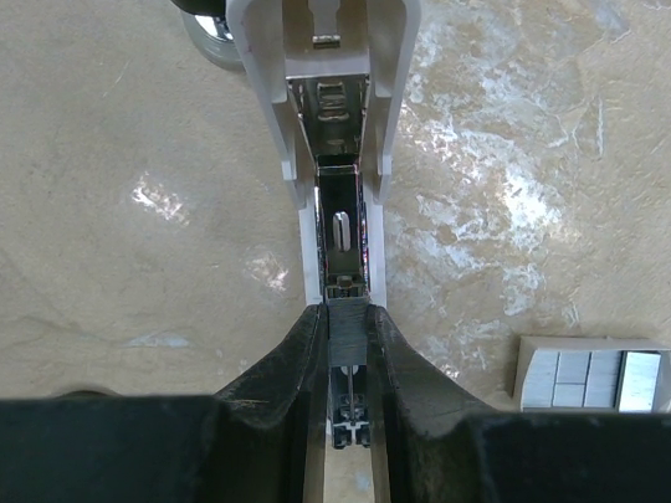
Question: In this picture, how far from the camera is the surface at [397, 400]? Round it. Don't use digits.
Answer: Eight centimetres

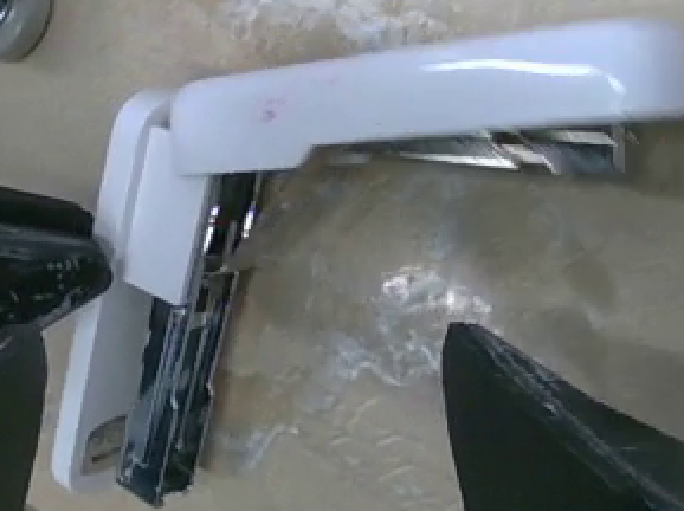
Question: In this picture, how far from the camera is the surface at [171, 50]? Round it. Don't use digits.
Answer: Twenty-three centimetres

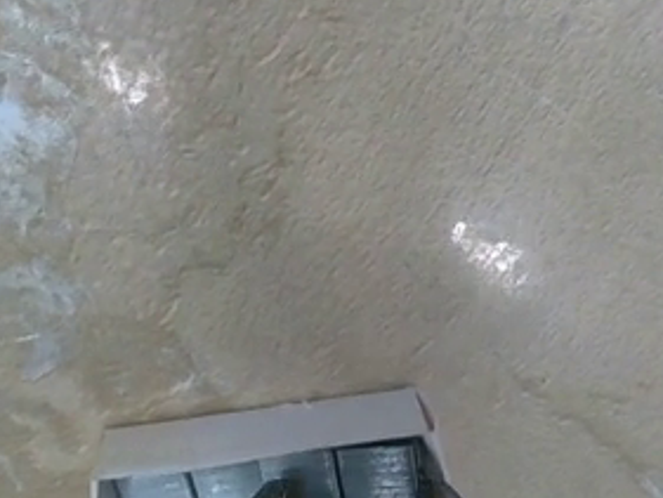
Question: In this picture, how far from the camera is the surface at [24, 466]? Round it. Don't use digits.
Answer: Sixteen centimetres

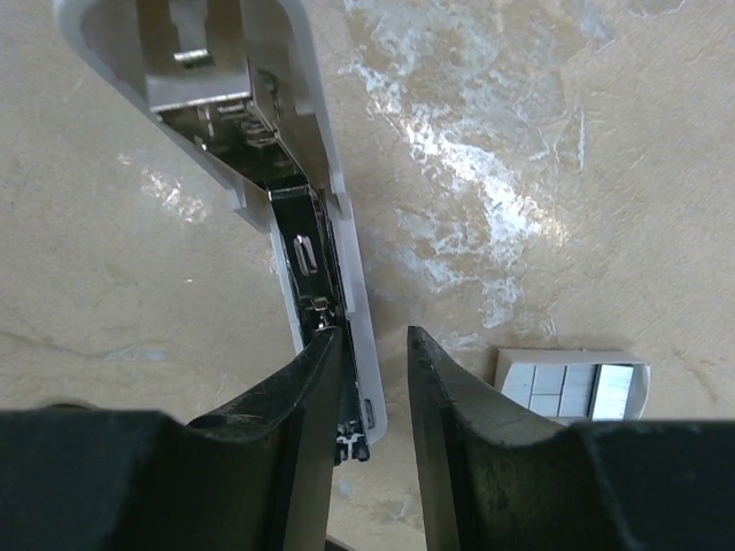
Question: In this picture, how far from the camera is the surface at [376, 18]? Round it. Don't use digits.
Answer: Fifteen centimetres

